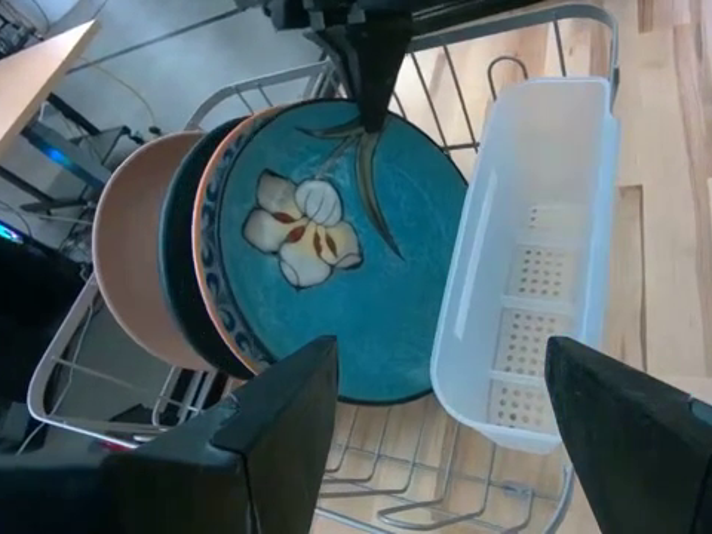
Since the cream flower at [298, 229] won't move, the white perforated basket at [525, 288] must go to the left in the image to meet it.
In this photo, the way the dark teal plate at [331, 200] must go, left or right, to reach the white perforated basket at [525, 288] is right.
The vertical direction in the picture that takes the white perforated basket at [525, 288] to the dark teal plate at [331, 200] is up.
